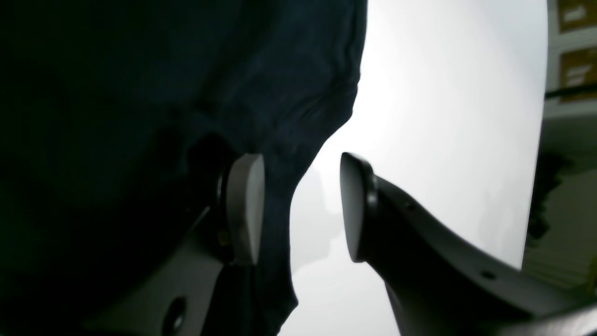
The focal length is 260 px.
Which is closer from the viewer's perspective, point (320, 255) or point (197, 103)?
point (197, 103)

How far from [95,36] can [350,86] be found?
0.460 ft

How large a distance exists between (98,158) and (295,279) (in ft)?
0.50

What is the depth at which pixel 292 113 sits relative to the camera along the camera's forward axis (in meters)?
0.16

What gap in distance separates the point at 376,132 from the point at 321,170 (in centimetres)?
7.5

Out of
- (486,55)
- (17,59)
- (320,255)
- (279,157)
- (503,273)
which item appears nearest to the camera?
(503,273)

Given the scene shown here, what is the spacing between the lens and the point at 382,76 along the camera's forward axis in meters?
0.24

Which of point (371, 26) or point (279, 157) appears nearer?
point (279, 157)

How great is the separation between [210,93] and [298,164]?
0.215ft

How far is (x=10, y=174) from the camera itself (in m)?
0.09

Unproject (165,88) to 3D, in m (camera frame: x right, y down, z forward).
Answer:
(-0.061, -0.036, 0.116)

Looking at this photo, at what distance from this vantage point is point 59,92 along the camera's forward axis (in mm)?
99

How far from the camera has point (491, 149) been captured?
0.39 m

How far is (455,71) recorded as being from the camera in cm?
32.2

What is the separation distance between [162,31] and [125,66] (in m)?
0.02

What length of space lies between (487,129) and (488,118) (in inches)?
0.65

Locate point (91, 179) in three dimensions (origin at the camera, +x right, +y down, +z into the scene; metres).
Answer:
(-0.086, 0.005, 0.105)

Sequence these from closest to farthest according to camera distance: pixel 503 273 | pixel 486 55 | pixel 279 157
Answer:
pixel 503 273 → pixel 279 157 → pixel 486 55

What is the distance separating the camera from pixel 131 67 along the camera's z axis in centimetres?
11.0

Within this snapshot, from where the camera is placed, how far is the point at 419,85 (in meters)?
0.28

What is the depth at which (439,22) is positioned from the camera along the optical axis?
0.30 m

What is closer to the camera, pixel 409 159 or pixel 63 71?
pixel 63 71

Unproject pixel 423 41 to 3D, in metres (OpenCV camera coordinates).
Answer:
(0.137, -0.139, 0.280)
